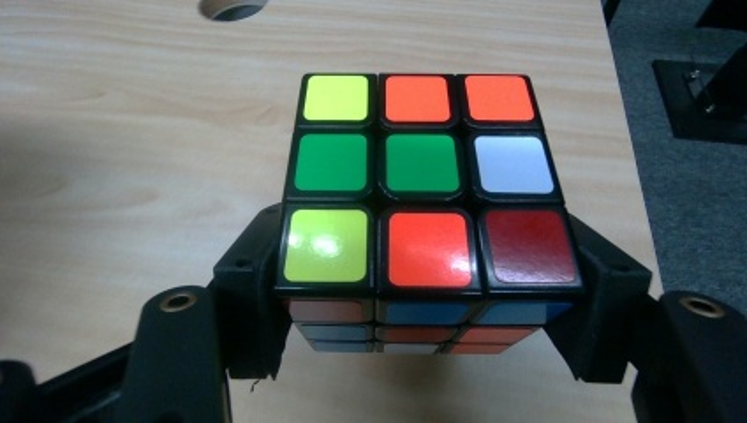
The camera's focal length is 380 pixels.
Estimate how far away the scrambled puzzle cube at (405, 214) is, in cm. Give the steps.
Real size ≈ 5.1 cm
Edges: (284, 214), (564, 214)
Size in pixels = 564 - 284 = 280 px
Depth = focal length × real size / size in pixels = 380 × 5.1 / 280 = 6.9 cm
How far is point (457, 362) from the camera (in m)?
0.14
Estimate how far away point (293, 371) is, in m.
0.14
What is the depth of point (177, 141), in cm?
20.1
